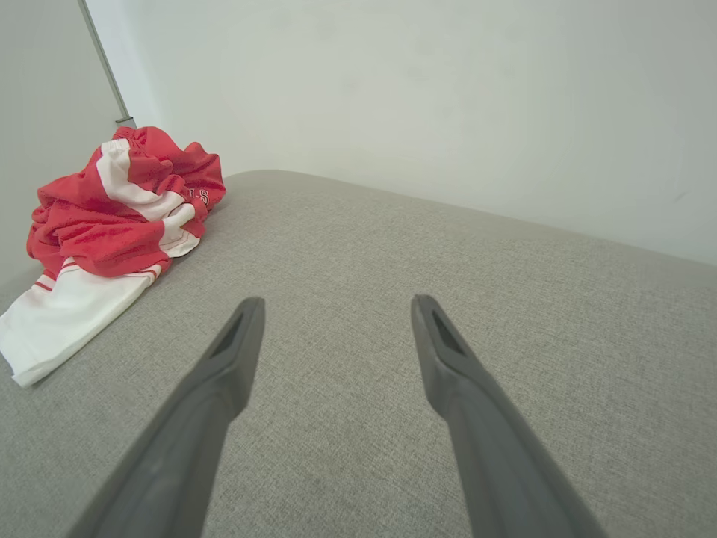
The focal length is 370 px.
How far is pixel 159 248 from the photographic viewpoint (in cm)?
33.8

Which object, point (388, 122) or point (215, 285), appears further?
point (388, 122)

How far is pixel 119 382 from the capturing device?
24.1cm

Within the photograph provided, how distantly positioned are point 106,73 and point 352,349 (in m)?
1.05

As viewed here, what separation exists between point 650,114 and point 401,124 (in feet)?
1.04

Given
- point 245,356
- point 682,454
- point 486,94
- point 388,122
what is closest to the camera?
point 245,356

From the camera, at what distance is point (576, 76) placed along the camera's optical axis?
1.400ft

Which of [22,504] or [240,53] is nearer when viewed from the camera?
[22,504]

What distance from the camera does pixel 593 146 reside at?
1.465 ft

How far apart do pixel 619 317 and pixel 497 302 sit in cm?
7.7

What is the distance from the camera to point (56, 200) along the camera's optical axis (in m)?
0.33

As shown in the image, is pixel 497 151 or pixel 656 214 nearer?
pixel 656 214

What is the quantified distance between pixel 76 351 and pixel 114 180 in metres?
0.15

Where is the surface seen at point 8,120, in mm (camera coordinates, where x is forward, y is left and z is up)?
(762, 756, 322)

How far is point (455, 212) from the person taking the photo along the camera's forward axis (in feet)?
1.32

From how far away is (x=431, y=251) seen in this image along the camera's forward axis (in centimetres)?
32.2

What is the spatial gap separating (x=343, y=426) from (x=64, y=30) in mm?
1086

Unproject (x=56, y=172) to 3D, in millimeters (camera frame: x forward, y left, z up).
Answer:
(860, 727, 232)

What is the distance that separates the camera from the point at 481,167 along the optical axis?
541 mm

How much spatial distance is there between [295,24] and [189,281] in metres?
0.51

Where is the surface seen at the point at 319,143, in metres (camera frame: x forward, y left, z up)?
(0.708, 0.074, 0.237)

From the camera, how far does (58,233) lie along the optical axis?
0.31 m

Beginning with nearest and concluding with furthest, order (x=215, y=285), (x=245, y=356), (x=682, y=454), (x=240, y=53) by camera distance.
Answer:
(x=245, y=356), (x=682, y=454), (x=215, y=285), (x=240, y=53)
